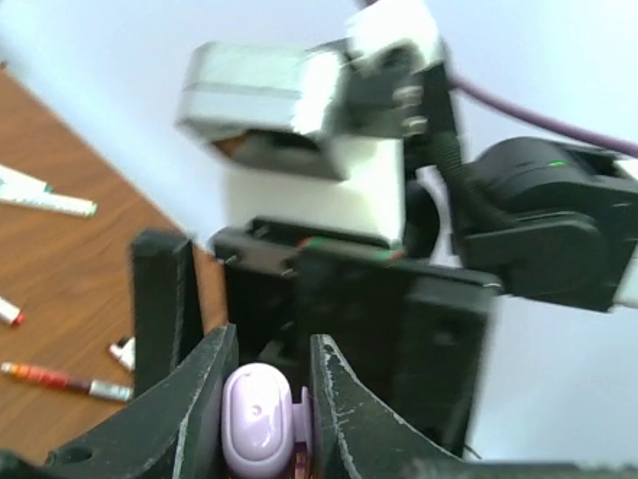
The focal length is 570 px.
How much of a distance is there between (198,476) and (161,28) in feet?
2.159

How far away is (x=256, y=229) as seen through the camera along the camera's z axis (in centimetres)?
19.7

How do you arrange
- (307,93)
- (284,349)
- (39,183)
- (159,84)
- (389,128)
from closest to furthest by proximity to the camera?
1. (307,93)
2. (389,128)
3. (284,349)
4. (39,183)
5. (159,84)

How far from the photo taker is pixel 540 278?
234mm

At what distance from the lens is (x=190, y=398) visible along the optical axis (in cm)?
9.7

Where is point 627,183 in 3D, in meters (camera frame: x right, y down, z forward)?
(0.129, -0.023, 0.238)

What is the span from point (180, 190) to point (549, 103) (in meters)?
0.435

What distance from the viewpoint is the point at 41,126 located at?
2.033 feet

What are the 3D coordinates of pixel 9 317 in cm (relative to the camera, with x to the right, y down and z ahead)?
(-22.8, 5.8, 40.6)

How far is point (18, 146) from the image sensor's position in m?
0.568

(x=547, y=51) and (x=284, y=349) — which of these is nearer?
(x=284, y=349)

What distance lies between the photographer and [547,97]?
56.7cm

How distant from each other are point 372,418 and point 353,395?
11 mm

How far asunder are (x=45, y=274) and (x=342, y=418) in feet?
1.460

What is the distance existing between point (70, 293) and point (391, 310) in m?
0.378

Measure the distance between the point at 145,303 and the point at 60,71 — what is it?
0.640m

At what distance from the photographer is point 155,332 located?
185 millimetres

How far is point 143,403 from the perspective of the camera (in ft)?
0.313

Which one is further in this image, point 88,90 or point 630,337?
point 88,90

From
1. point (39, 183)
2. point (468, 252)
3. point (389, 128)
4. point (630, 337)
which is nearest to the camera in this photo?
point (389, 128)

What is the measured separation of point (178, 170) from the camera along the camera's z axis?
0.704 metres

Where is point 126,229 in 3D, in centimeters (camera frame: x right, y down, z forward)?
(-20.2, -1.0, 58.6)

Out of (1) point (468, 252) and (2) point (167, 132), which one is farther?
(2) point (167, 132)
